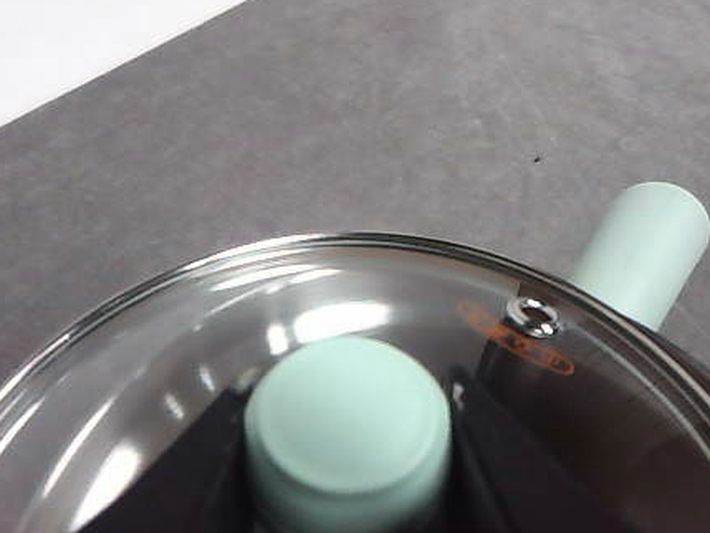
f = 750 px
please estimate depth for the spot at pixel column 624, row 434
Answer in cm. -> ~16.3 cm.
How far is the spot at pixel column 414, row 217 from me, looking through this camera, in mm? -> ~413 mm.
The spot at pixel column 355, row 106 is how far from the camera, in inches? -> ~19.1 in.
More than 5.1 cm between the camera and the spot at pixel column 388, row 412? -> Yes.
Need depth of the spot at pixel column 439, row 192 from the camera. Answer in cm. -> ~42.6 cm.
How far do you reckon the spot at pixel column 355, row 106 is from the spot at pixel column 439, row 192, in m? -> ~0.099 m.
